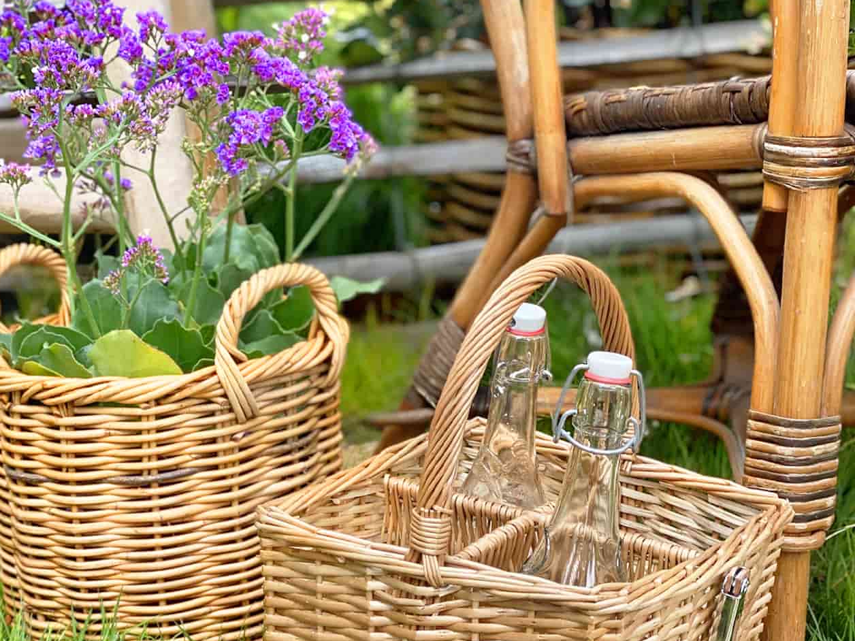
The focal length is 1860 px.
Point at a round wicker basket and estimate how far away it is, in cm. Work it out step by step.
Location: (152, 473)
Opposite edges: (4, 590), (347, 327)
Size in pixels = sqrt((347 - 4)**2 + (590 - 327)**2) = 432 px
Actual size ~ 38.3 cm
Depth = focal length * actual size / size in pixels = 1860 * 38.3 / 432 = 164.9 cm
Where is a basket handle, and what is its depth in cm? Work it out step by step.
Location: (469, 380)
Opposite edges: (409, 556), (575, 260)
Size in pixels = sqrt((575 - 409)**2 + (556 - 260)**2) = 339 px
Actual size ~ 24.5 cm
Depth = focal length * actual size / size in pixels = 1860 * 24.5 / 339 = 134.4 cm
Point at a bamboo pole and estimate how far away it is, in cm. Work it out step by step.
Location: (669, 150)
Opposite edges: (570, 156), (761, 144)
Size in pixels = sqrt((761 - 570)**2 + (156 - 144)**2) = 191 px
Actual size ~ 16.5 cm
Depth = focal length * actual size / size in pixels = 1860 * 16.5 / 191 = 160.7 cm
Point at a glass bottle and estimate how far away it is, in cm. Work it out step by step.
Location: (591, 484)
Opposite edges: (574, 584), (612, 354)
Size in pixels = sqrt((612 - 574)**2 + (584 - 354)**2) = 233 px
Actual size ~ 18.1 cm
Depth = focal length * actual size / size in pixels = 1860 * 18.1 / 233 = 144.5 cm
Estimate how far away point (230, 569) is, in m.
1.674
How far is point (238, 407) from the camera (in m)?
1.618
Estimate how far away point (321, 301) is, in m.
1.710
